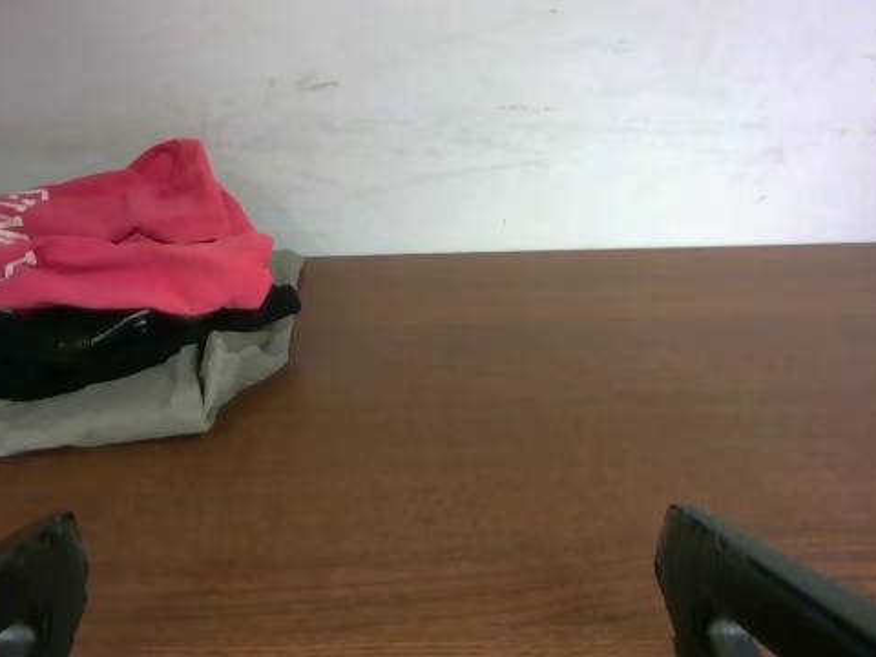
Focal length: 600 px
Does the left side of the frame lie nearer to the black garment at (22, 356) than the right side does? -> Yes
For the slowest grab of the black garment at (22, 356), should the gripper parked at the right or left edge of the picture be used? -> Right
